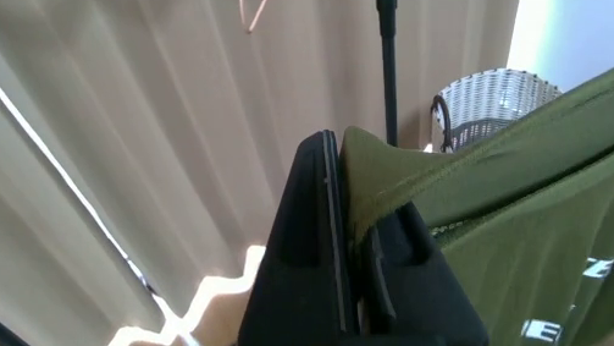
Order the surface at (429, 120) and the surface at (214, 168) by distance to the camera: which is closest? the surface at (214, 168)
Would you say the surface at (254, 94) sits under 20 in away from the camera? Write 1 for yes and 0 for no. 0
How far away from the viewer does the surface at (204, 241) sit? 41.2 in
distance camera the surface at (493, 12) 47.8 in
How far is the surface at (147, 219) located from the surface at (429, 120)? 35.6 in
